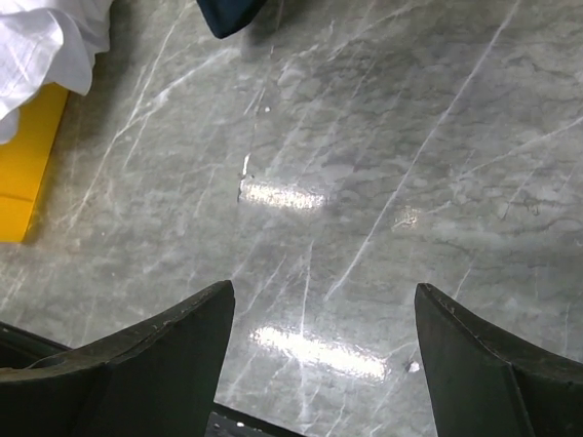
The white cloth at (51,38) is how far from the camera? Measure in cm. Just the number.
35.3
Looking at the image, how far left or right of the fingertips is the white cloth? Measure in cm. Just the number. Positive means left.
24.9
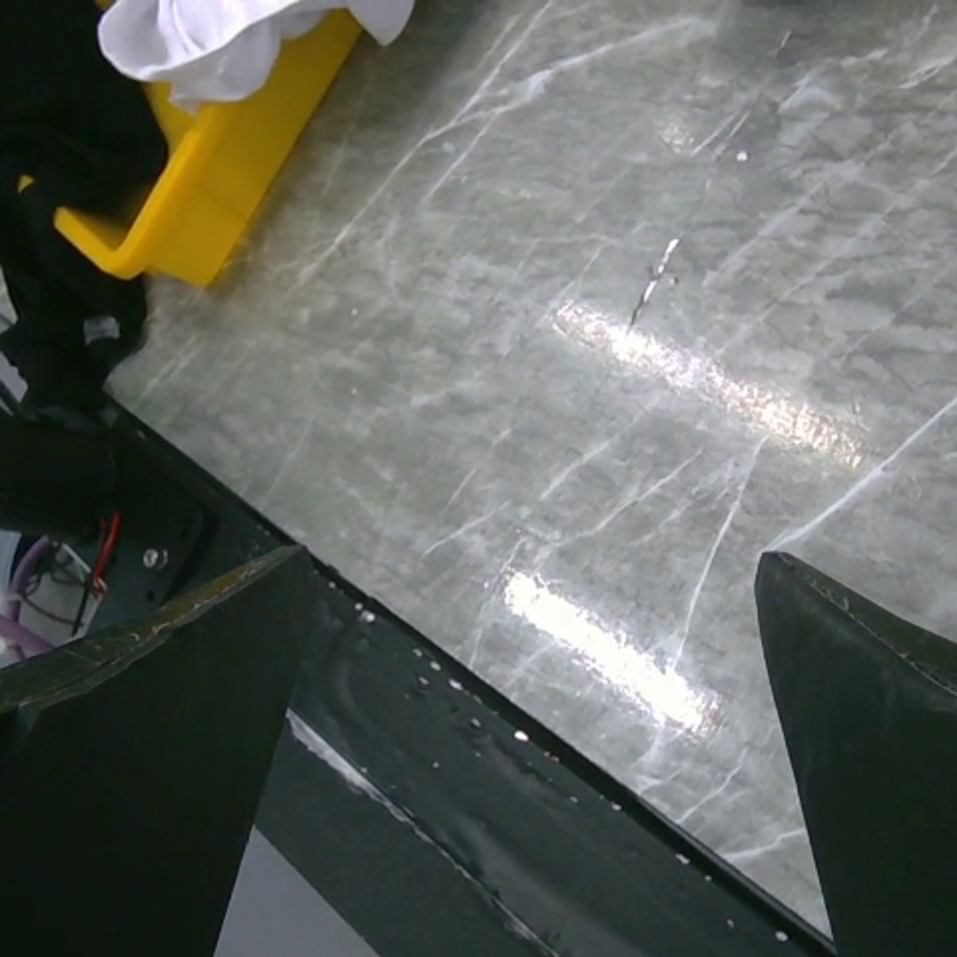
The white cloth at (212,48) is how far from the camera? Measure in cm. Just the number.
35.3
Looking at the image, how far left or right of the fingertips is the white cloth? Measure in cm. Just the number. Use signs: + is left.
15.4
